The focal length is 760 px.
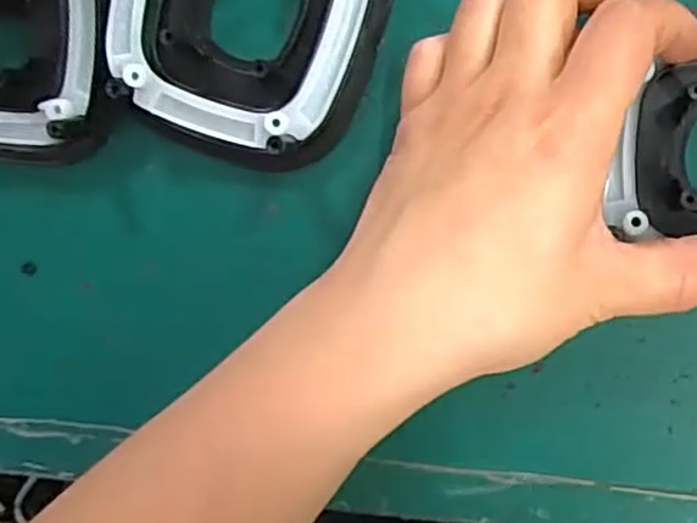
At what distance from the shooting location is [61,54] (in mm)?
284

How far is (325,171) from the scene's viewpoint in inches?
10.70

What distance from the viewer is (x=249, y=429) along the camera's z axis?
217mm

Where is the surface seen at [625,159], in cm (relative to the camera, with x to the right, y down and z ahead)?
(9.0, -3.3, 23.3)

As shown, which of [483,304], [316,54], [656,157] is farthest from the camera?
[316,54]

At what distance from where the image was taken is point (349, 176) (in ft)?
0.885

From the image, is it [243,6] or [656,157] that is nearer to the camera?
[656,157]

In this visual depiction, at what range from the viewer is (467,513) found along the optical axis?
0.856ft

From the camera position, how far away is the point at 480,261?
197 millimetres

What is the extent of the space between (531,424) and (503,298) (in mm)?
75

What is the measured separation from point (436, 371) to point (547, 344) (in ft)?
0.114

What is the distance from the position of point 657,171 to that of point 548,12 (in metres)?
0.065

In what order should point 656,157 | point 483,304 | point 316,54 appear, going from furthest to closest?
point 316,54 > point 656,157 > point 483,304

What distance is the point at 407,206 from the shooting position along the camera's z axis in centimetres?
21.6

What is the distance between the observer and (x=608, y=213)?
231mm

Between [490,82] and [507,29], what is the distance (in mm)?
16

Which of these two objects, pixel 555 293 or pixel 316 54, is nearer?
pixel 555 293

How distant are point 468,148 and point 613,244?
0.051m

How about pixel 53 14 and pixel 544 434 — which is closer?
pixel 544 434

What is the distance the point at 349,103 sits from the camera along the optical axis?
0.267 metres

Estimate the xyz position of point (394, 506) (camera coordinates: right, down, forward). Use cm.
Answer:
(1.8, 8.6, 26.9)

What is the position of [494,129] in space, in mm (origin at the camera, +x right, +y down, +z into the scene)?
(42, -37, 208)

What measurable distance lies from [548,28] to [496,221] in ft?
0.199
